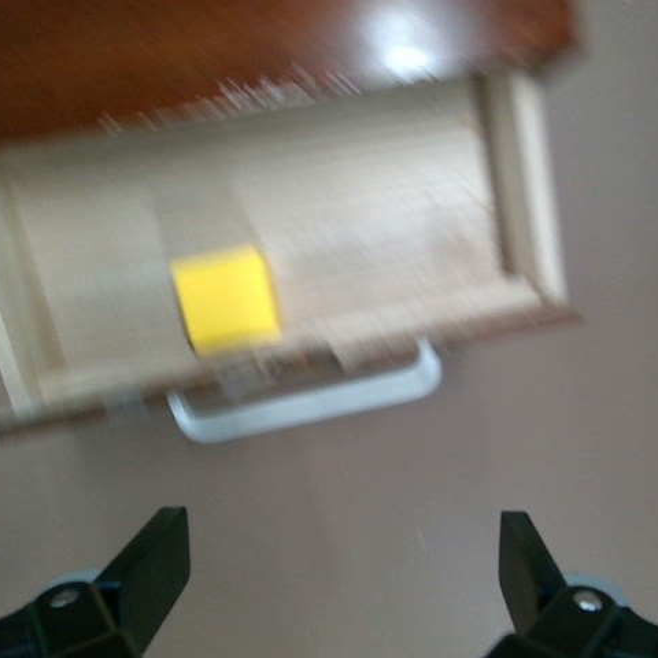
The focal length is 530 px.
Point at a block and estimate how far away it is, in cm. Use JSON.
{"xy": [226, 296], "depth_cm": 31.2}
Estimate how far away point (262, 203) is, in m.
0.344
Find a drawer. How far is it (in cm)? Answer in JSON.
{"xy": [355, 206], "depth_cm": 35.1}
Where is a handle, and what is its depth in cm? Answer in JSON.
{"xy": [314, 400], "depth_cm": 33.5}
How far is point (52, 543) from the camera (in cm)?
47.1
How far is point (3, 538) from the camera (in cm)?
46.5
